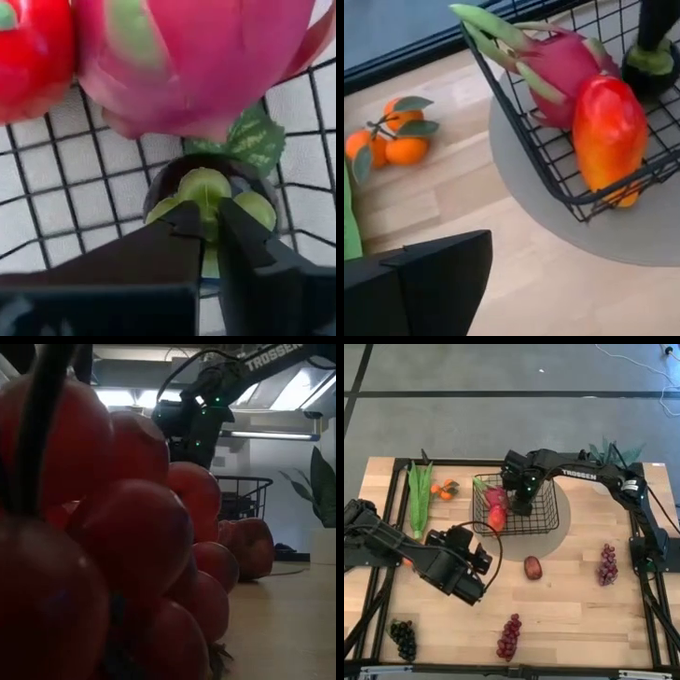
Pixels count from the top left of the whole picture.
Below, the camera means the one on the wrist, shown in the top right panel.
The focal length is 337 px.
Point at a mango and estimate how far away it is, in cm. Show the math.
Location: (610, 129)
Edge pixels: (573, 138), (647, 122)
Span in the image = √((647 − 573)² + (138 − 122)²) = 76 px
Actual span ≈ 6.5 cm
Depth = focal length × actual span / span in the image = 337 × 6.5 / 76 = 28.8 cm
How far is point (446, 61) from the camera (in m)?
0.455
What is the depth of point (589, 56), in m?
0.291
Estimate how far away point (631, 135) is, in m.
0.261
